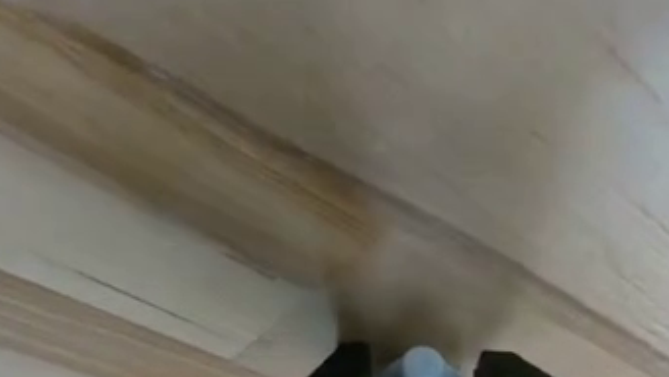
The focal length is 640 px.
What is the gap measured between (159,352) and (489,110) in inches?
2.58

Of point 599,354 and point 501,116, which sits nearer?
point 501,116

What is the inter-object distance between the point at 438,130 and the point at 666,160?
0.086 feet

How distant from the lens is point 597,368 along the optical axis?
98 mm

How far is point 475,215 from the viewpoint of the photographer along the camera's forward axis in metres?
0.077

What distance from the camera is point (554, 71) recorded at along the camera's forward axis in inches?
2.50

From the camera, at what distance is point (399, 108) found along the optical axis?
6.8 centimetres

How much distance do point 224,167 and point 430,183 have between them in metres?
0.024

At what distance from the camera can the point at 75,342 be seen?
0.101m

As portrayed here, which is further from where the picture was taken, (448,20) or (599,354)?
(599,354)

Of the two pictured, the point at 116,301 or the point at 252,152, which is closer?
the point at 252,152

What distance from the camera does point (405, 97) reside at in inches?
2.62

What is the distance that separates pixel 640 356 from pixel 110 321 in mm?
82

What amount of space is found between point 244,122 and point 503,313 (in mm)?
47

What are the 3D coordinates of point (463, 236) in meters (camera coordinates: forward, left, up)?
(0.080, -0.016, -0.006)

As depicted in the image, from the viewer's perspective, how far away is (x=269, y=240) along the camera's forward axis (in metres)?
0.082

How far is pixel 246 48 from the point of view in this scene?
2.53 inches

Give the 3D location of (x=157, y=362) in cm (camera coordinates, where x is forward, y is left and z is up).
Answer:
(10.3, 2.9, -2.8)

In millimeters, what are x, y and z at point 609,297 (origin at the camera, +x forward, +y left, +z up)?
(86, -39, -15)

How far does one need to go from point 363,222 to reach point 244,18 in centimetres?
2.9

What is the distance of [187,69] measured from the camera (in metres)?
0.066
